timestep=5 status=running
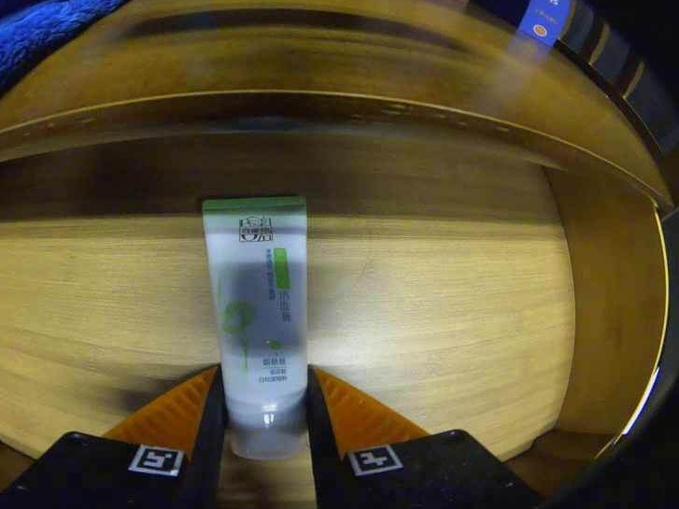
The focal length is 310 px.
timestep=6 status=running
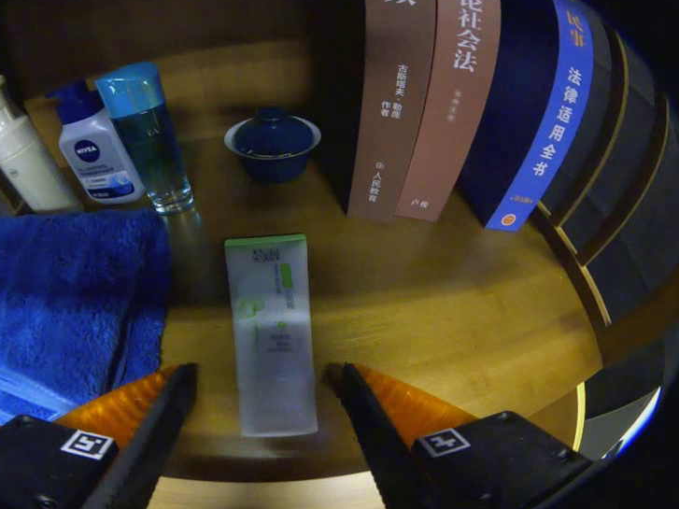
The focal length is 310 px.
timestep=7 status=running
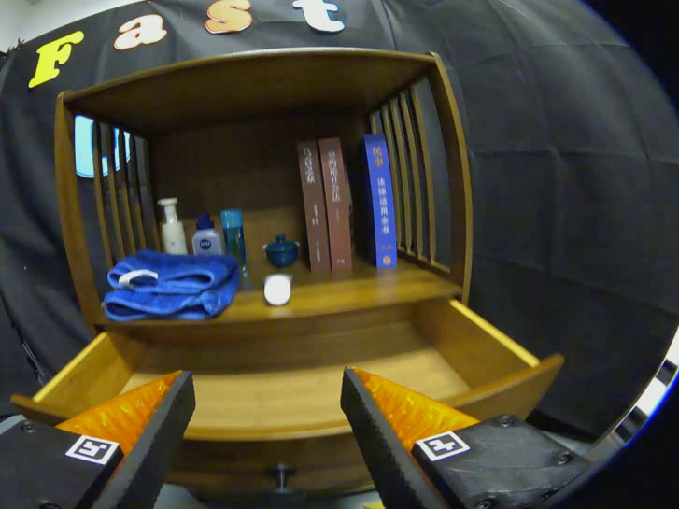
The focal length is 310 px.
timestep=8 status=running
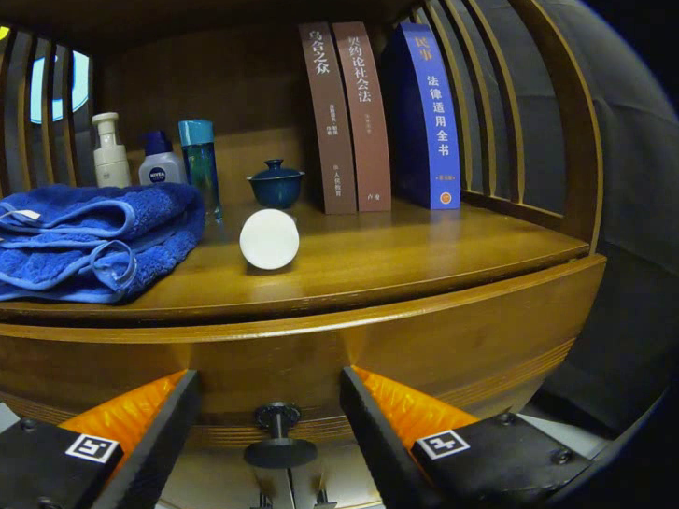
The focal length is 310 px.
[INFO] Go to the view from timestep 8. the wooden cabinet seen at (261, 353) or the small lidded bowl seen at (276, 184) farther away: small lidded bowl
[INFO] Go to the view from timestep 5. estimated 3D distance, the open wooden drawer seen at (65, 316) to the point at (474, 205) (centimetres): 27.2
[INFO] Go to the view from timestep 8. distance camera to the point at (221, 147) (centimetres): 41.5
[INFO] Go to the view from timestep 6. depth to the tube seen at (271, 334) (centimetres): 16.2
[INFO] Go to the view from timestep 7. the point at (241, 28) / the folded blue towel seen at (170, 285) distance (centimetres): 125.0
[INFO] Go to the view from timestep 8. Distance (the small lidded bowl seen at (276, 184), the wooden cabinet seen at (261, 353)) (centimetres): 27.0
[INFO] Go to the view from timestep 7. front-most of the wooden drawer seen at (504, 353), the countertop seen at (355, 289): wooden drawer
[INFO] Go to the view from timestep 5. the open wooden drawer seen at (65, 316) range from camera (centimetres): 12.0
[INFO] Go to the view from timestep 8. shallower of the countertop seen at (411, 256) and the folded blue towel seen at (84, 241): folded blue towel
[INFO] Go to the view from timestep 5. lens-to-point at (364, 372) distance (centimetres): 15.4
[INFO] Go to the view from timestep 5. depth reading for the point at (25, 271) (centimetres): 11.6
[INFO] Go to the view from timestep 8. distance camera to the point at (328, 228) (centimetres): 28.2
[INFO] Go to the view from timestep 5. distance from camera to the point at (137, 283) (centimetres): 13.7
